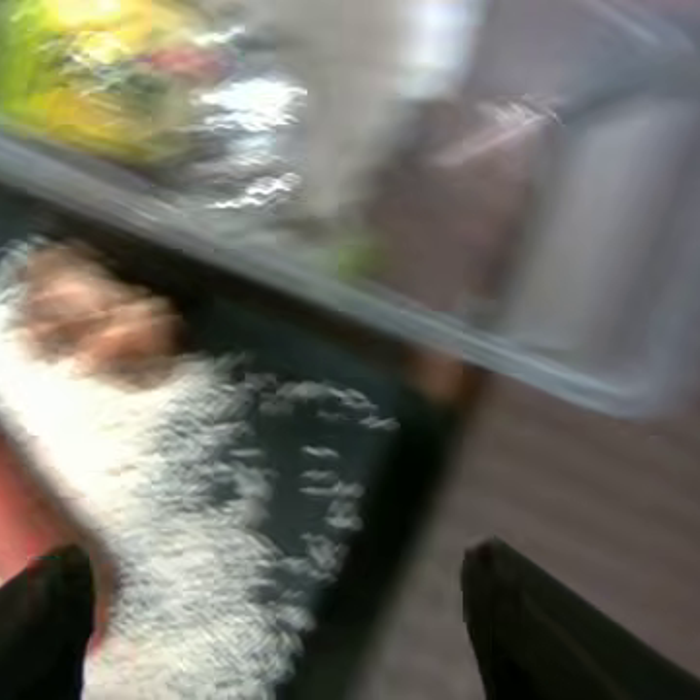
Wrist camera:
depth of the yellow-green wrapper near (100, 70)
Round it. Depth: 22 centimetres.
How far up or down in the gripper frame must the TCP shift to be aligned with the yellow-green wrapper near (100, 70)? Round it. Looks like 6 centimetres up.
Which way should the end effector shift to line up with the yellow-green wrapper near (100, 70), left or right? Going by the photo, left.
